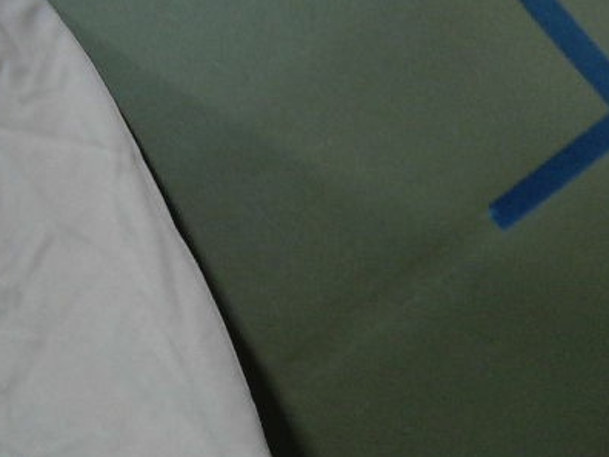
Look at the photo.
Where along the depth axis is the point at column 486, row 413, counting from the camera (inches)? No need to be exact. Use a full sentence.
Relative to the camera, the point at column 486, row 413 sits at a depth of 10 in.
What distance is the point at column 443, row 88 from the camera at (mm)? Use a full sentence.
The z-distance from the camera to the point at column 443, row 88 is 258 mm.
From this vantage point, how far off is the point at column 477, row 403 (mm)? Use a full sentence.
The distance from the camera to the point at column 477, row 403 is 251 mm.
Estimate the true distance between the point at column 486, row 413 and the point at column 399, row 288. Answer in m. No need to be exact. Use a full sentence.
In the real scene, the point at column 486, row 413 and the point at column 399, row 288 are separated by 0.05 m, point to point.
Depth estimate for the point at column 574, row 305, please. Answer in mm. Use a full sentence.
The point at column 574, row 305 sits 252 mm from the camera.
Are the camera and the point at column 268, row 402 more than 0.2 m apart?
Yes.
